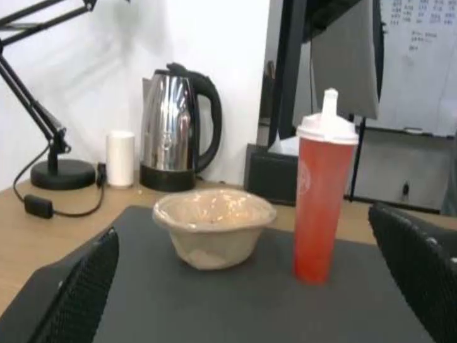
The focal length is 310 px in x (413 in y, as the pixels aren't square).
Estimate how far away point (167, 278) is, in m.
0.446
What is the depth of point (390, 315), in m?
0.432
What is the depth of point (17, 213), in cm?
57.7
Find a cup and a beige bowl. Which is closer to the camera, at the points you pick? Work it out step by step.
Cup: at (120, 140), depth: about 72.6 cm
Beige bowl: at (213, 228), depth: about 42.2 cm
Depths: 42.2 < 72.6
Closer: beige bowl
